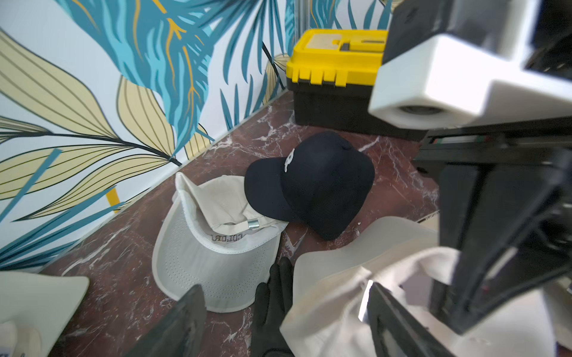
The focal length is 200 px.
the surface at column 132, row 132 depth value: 16.4 in.
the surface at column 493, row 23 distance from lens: 2.6 in.
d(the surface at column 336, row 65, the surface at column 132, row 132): 17.6 in.
